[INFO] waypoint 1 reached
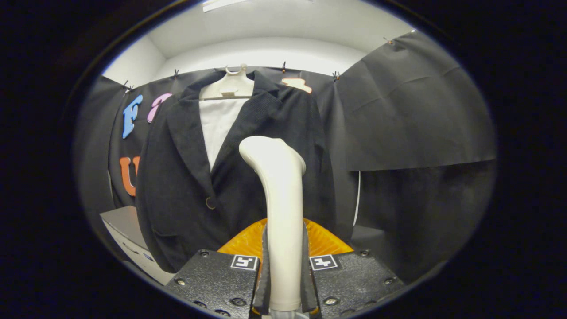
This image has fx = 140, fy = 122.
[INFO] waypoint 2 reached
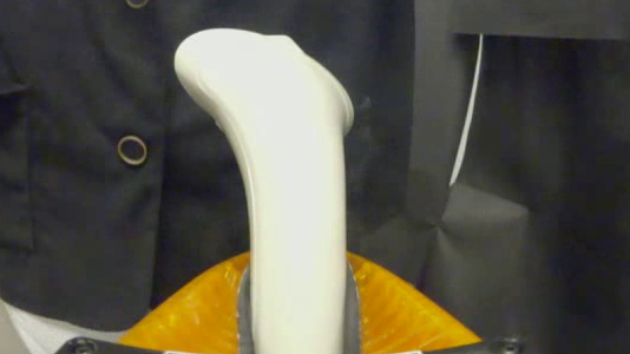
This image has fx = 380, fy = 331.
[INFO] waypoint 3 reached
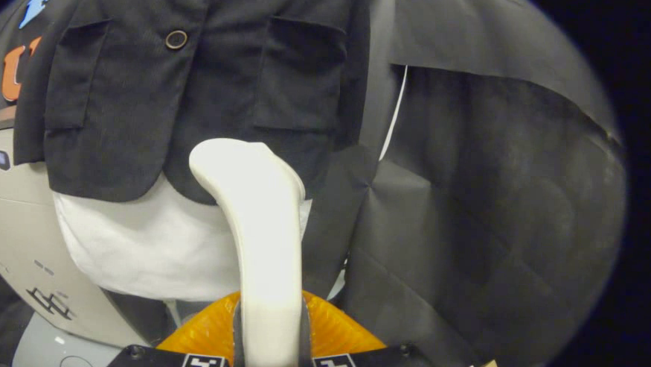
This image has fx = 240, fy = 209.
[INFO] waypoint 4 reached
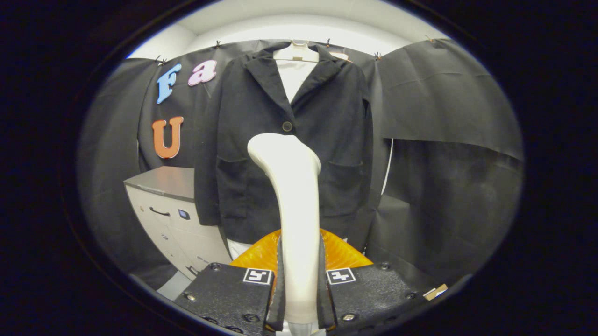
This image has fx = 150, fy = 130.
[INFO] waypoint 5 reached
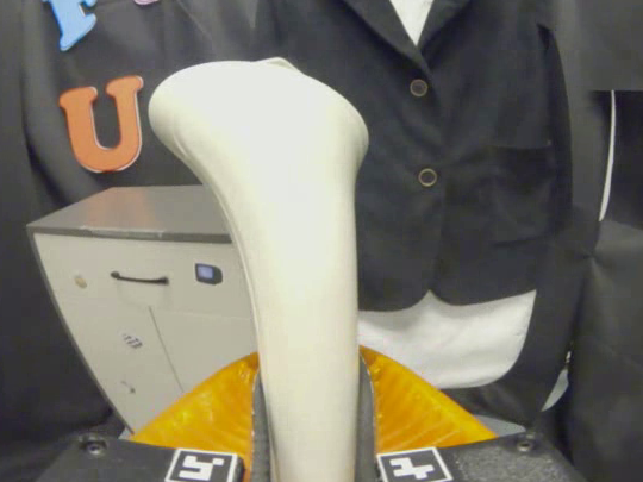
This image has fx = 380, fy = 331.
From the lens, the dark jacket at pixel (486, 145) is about forty-three centimetres away.
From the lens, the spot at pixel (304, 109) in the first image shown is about twenty-seven centimetres away.
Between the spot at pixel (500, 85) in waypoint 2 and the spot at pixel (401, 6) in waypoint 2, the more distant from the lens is the spot at pixel (500, 85) in waypoint 2.
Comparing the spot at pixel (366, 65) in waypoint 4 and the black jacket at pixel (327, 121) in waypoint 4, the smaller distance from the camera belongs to the black jacket at pixel (327, 121) in waypoint 4.
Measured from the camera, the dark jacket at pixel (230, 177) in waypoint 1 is twenty-one centimetres away.
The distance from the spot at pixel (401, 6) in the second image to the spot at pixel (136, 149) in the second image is twenty-seven centimetres.
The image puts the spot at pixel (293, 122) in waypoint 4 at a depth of thirty centimetres.
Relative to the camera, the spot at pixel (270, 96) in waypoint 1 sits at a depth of twenty-four centimetres.
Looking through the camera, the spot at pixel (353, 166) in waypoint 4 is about thirty-one centimetres away.
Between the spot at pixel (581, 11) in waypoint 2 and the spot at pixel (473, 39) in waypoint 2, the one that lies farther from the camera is the spot at pixel (473, 39) in waypoint 2.
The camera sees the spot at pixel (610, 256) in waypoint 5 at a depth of eighty-four centimetres.
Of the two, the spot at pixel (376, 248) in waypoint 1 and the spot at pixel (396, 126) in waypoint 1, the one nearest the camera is the spot at pixel (396, 126) in waypoint 1.
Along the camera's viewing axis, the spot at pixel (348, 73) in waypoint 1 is sixty-seven centimetres out.
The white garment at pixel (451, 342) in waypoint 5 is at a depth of fifty-one centimetres.
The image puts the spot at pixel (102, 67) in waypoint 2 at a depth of twenty-two centimetres.
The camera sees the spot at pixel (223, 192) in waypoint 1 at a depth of twenty centimetres.
